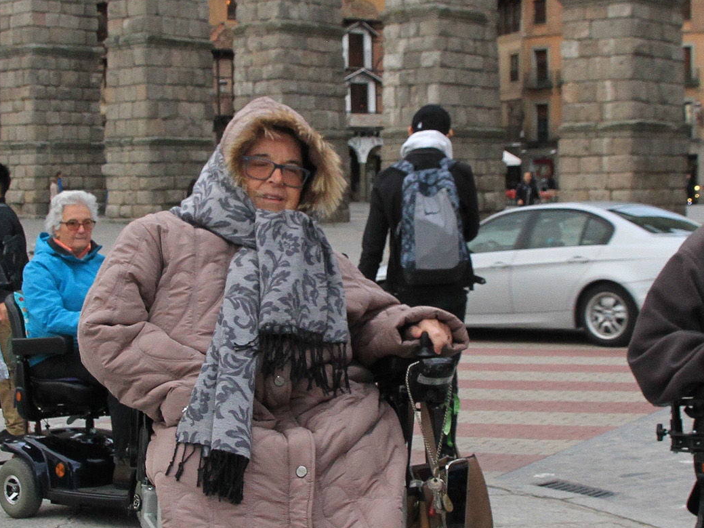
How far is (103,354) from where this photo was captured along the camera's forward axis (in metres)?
3.67

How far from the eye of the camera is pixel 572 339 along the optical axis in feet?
48.2

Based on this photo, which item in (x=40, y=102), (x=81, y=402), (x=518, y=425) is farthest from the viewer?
(x=40, y=102)

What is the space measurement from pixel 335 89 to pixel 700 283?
1127 inches

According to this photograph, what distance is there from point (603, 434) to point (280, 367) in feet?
18.6

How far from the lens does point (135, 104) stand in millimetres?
34688

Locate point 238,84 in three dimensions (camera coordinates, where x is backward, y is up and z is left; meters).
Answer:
(-31.16, 3.78, 2.39)

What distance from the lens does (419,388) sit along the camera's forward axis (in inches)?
141

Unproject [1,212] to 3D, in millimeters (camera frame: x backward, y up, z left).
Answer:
(-10809, 377, 2574)

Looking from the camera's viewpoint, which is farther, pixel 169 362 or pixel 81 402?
pixel 81 402

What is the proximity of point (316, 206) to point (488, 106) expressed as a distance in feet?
84.0

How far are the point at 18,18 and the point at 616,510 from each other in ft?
110

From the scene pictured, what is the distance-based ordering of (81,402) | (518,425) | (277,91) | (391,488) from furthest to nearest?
(277,91)
(518,425)
(81,402)
(391,488)

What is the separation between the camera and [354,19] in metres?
77.1

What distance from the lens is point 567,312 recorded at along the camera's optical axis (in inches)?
559

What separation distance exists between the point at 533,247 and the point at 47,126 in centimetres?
2540

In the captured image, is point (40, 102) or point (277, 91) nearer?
point (277, 91)

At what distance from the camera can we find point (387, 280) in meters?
7.92

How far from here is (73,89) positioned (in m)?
38.3

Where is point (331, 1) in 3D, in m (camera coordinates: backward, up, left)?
(-31.75, 5.63, 0.44)

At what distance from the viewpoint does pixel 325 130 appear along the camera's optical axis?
3120 centimetres

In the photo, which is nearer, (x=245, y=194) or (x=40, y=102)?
(x=245, y=194)

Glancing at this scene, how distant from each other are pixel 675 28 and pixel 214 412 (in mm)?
25596
